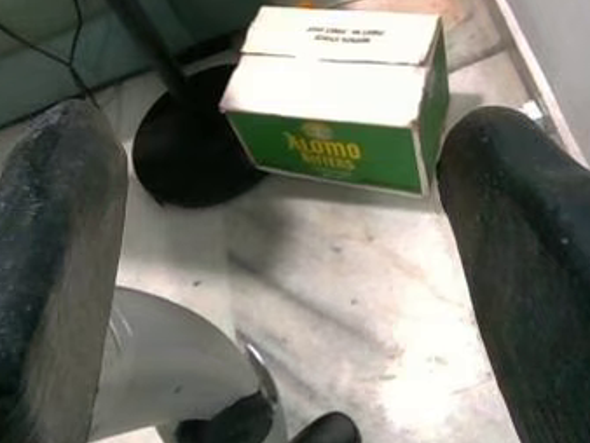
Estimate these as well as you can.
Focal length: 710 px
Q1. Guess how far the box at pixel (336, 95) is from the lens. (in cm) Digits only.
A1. 89.3

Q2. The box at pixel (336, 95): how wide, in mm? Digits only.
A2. 283

